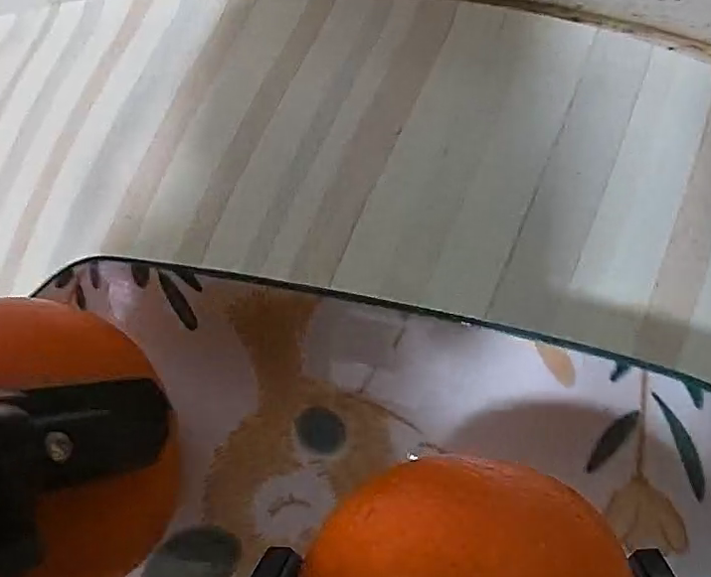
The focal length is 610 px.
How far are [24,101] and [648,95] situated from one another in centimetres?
27.4

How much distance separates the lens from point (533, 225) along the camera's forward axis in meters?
0.155

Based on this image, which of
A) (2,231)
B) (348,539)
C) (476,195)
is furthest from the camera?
(2,231)

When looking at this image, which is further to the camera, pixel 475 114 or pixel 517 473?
pixel 475 114

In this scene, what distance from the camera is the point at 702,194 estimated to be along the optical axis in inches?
5.53

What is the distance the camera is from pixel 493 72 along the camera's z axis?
0.565 feet

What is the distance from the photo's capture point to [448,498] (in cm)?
9.0

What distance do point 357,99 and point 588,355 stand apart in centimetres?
11.2

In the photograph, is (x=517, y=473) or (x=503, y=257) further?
(x=503, y=257)

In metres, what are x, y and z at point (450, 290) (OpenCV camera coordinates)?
(0.025, 0.000, 0.158)

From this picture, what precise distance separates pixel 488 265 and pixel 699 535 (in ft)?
0.277

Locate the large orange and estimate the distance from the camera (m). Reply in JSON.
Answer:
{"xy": [88, 352], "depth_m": 0.124}

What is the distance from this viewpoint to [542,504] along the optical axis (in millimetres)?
89

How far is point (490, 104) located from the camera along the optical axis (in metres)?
0.169

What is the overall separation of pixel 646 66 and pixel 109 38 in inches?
8.75

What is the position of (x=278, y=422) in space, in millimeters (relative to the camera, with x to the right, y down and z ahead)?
(-20, 34, 156)

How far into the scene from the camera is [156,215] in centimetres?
20.5

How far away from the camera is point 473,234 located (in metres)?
0.160
